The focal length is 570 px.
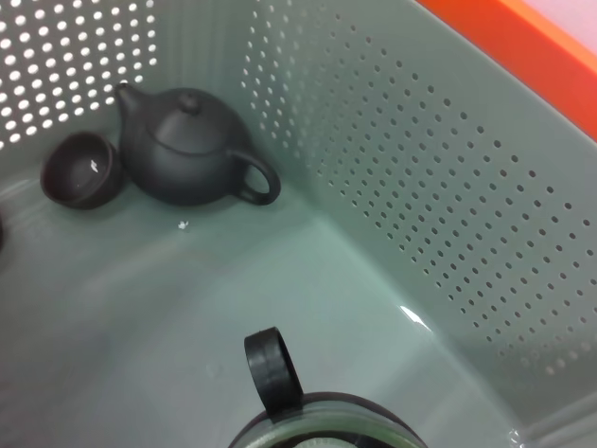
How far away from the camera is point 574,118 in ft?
0.772

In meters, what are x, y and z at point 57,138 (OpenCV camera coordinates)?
(-0.153, -0.054, 0.369)

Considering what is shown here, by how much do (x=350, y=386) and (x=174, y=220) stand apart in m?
0.155

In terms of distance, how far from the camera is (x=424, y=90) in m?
0.282

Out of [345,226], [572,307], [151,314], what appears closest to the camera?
[572,307]

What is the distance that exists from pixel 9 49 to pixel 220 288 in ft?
0.570

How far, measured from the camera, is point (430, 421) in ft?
1.090

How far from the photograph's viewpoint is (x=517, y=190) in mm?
272

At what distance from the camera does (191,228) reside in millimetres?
378

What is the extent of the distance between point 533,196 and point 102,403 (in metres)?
0.241

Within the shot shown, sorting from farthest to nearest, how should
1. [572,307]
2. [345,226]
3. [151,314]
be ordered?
[345,226]
[151,314]
[572,307]

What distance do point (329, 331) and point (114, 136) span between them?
0.195 m

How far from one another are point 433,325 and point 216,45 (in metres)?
0.230

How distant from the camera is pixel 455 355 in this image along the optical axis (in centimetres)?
36.0

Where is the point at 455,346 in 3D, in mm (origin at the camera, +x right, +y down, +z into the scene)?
(98, 76, 359)

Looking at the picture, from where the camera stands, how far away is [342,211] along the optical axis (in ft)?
1.261

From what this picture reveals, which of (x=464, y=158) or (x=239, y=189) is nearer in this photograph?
(x=464, y=158)

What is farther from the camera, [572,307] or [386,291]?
[386,291]

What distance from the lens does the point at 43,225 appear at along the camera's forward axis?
0.358m

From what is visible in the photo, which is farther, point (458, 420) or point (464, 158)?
point (458, 420)

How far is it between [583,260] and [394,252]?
4.78 inches

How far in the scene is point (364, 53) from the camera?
300 mm

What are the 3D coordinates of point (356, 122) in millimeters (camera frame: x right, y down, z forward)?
(34, -59, 333)
